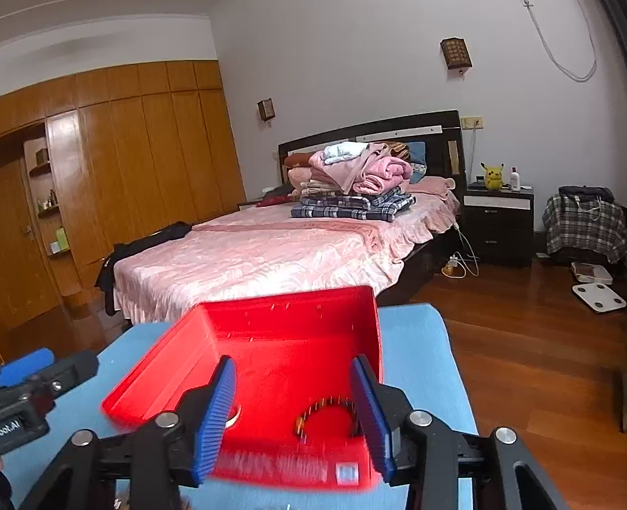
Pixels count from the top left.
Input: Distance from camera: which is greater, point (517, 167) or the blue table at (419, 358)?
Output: point (517, 167)
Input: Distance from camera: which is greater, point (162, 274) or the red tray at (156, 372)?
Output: point (162, 274)
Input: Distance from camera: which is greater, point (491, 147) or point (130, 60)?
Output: point (130, 60)
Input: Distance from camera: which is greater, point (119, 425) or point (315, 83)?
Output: point (315, 83)
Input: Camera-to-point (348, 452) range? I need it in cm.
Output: approx. 15.2 cm
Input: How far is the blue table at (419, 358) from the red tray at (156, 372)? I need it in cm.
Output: approx. 30.3 cm
